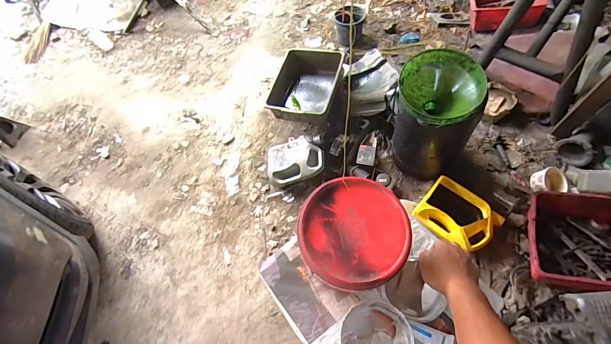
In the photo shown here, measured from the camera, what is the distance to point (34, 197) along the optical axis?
1.169 meters

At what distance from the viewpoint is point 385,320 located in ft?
2.046

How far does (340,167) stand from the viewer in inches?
61.09

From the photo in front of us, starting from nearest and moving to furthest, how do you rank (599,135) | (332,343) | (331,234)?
(331,234), (332,343), (599,135)

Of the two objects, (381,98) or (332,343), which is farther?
(381,98)

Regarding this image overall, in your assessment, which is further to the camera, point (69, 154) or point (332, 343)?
point (69, 154)

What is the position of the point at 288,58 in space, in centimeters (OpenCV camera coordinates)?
(-8.2, -55.1, 158.0)

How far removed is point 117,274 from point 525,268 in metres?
1.763

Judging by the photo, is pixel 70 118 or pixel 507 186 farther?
pixel 70 118

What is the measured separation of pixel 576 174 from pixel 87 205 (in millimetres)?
2284

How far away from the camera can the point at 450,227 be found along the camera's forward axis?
1311mm

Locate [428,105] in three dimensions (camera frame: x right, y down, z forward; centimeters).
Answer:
(41.8, -22.5, 110.6)

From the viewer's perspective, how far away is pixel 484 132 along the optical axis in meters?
1.573

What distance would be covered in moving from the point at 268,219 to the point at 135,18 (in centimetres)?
179.2

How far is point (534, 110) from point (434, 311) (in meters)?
1.415

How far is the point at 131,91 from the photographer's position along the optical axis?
1.989 m

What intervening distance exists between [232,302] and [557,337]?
113.3cm

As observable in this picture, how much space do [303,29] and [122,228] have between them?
61.35 inches

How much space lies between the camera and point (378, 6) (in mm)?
2102

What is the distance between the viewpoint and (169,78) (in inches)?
78.88

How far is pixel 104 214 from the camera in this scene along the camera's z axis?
5.365 ft

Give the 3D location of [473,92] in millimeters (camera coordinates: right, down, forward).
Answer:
(513, -244, 995)

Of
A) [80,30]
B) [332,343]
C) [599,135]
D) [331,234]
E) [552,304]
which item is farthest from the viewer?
[80,30]
